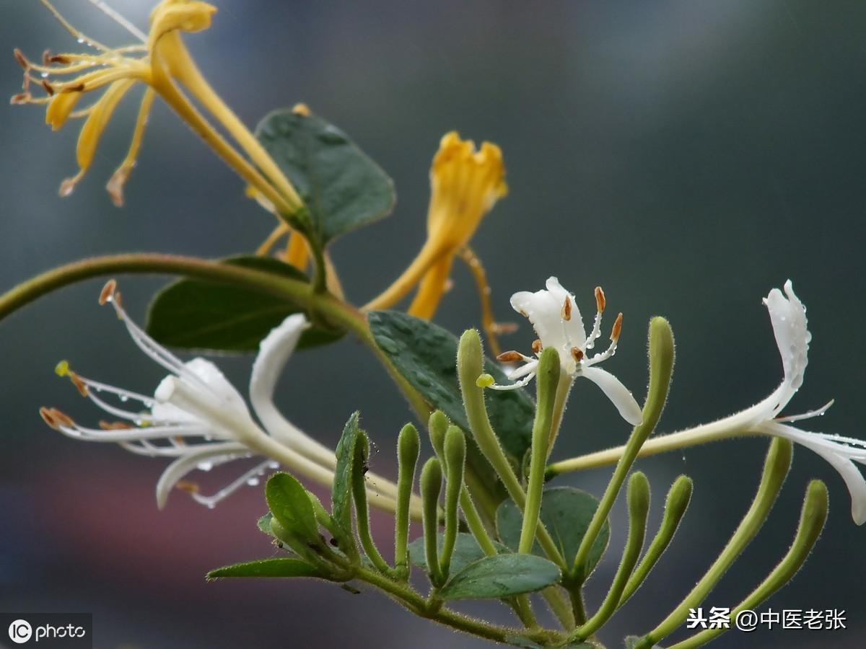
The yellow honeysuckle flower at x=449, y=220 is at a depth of 22.7 centimetres.
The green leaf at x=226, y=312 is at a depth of 22.0 centimetres.
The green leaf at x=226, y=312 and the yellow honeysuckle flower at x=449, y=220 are 3.7 centimetres apart.
